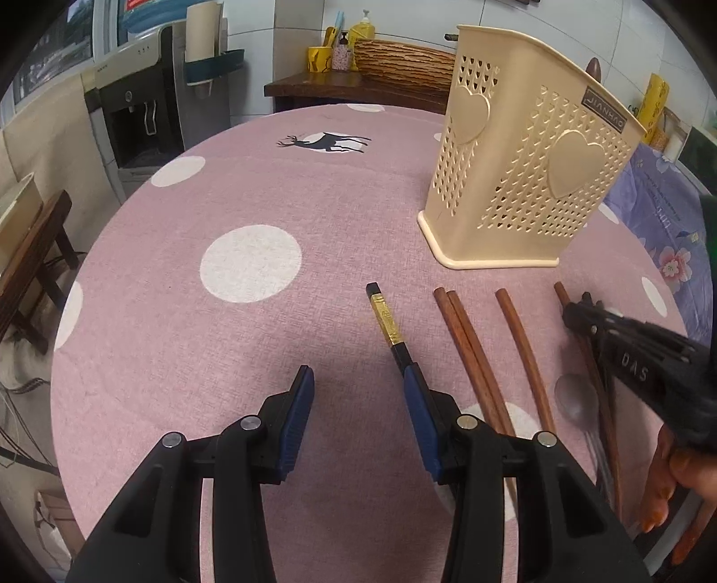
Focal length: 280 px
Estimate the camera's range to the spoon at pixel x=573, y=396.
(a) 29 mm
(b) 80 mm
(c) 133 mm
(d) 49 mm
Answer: (c)
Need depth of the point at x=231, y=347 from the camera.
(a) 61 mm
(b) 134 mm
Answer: (b)
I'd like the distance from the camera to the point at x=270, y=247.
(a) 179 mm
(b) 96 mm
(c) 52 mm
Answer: (a)
